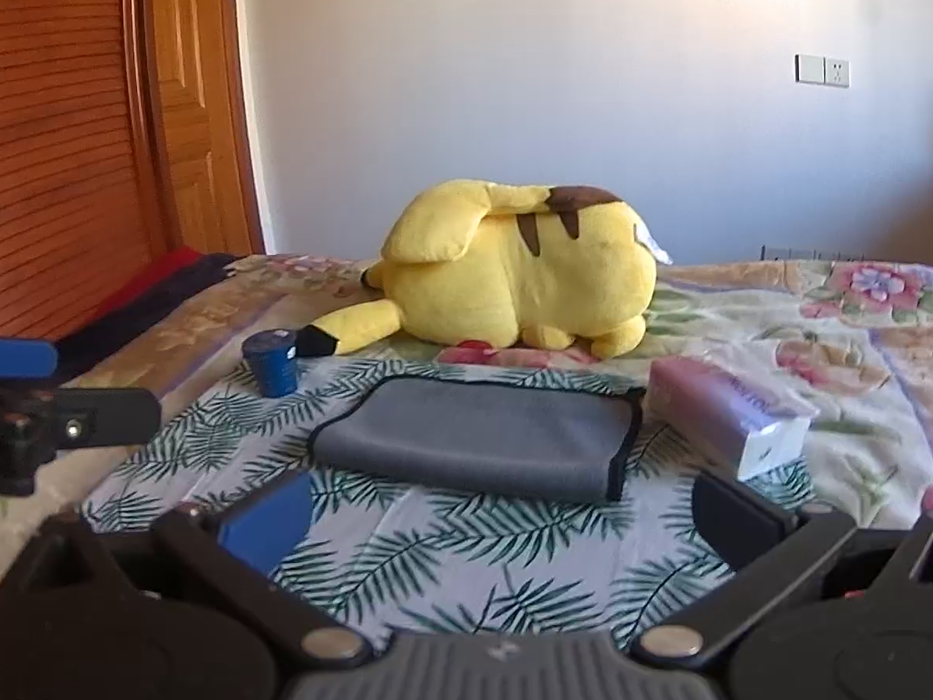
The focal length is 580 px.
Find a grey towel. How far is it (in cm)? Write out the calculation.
Pixel: (478, 437)
Endpoints: (318, 427), (630, 448)
Span in pixels = √((630 - 318)² + (448 - 427)²) = 313 px
Actual span ≈ 29.6 cm
Distance from the camera = focal length × actual span / span in pixels = 580 × 29.6 / 313 = 54.8 cm
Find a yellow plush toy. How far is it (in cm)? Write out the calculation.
Pixel: (500, 265)
Endpoints: (483, 341), (484, 181)
Span in pixels = √((484 - 483)² + (341 - 181)²) = 160 px
Actual span ≈ 21.9 cm
Distance from the camera = focal length × actual span / span in pixels = 580 × 21.9 / 160 = 79.4 cm
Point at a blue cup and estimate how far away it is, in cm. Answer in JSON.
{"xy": [270, 350], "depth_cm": 62.5}
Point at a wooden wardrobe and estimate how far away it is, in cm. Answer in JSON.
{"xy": [24, 198], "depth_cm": 64.6}
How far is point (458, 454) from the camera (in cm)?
50.5
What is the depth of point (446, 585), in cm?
38.8
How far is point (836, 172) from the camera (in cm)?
147.9
